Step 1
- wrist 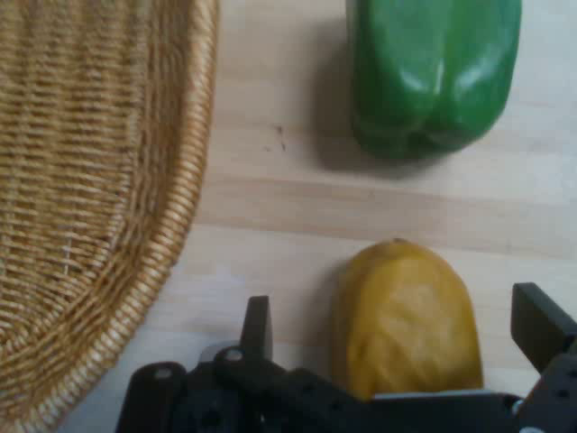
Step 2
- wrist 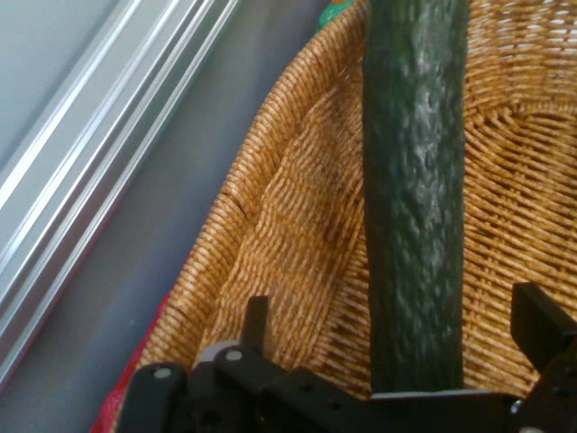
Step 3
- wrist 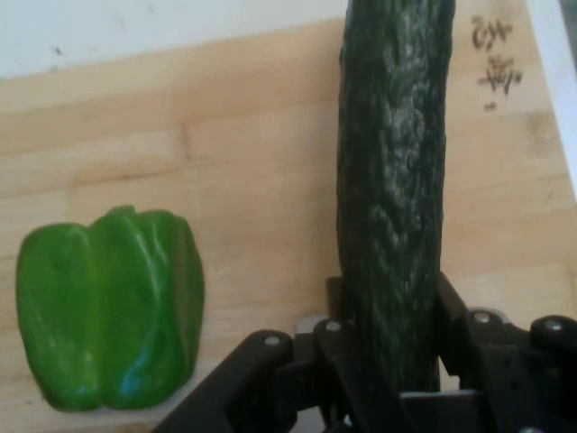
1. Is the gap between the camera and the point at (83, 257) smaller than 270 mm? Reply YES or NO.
YES
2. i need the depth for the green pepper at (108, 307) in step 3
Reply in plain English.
It's about 206 mm away.
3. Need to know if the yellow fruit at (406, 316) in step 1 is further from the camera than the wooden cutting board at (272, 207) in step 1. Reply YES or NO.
NO
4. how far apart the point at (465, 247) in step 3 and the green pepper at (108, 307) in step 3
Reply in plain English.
Just about 155 mm.
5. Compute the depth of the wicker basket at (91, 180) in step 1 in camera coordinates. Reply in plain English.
246 mm or so.
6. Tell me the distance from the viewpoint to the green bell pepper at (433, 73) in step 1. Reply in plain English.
Approximately 195 mm.
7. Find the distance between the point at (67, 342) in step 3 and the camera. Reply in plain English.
The camera is 204 mm from the point at (67, 342) in step 3.
